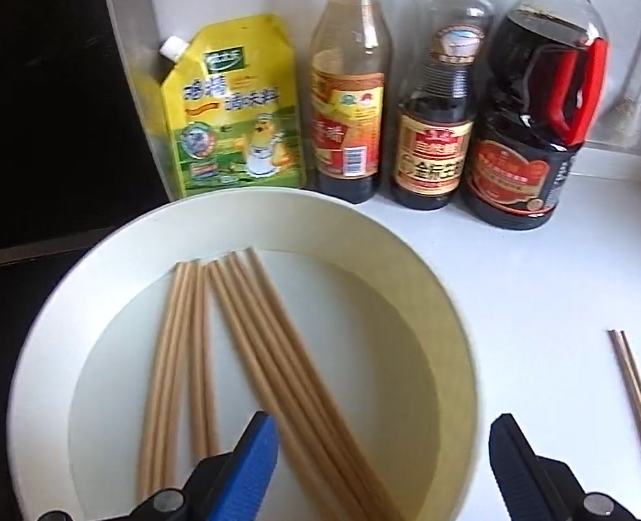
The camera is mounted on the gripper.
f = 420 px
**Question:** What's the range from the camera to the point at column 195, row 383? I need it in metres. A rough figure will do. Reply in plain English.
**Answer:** Somewhere near 0.26 metres.

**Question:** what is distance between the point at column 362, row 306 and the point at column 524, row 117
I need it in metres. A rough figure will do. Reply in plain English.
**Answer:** About 0.20 metres apart.

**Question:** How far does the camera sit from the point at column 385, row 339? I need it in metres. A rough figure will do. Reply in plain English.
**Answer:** Close to 0.28 metres.

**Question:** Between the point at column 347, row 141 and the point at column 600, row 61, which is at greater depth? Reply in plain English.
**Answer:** I'd go with the point at column 347, row 141.

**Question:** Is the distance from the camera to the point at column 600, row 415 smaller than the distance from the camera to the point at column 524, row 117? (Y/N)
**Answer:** Y.

